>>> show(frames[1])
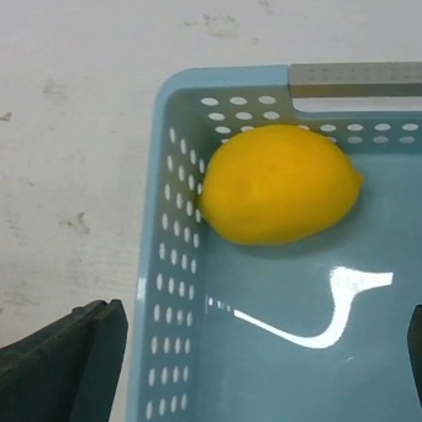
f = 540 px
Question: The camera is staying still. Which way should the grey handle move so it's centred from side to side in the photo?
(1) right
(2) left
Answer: (2)

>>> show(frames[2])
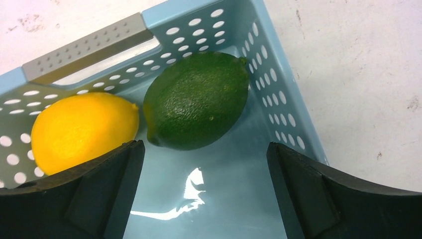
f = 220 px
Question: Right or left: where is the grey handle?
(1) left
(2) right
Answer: (1)

